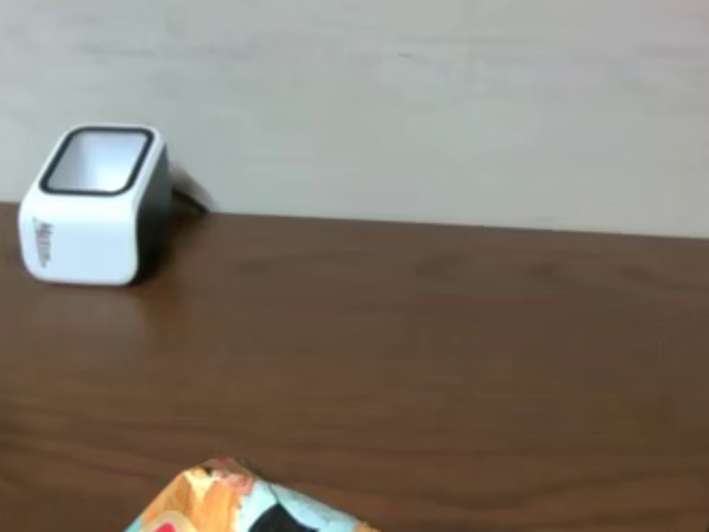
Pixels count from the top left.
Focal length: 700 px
Give me the range from the camera to the point at (108, 294). Measure in metres. Leave out the unit.
0.487
How do the point at (433, 174) and the point at (630, 376) compare, which is closer to the camera?
point at (630, 376)
Roughly how much farther back than the point at (598, 363) is the point at (345, 46) (metres)? Leave out the unit.
0.134
depth of the point at (686, 256)
Measure in metres. Leave out the unit.
0.540
How far are the point at (630, 376) and the point at (345, 46) from each other (metres)? Leave out the unit.
0.320
What is the depth value of the point at (13, 348) (metres)? Leave out the unit.
0.426
Distance between the point at (433, 174) and the point at (13, 348) please
Measure in metres. Leave out the unit.
0.342
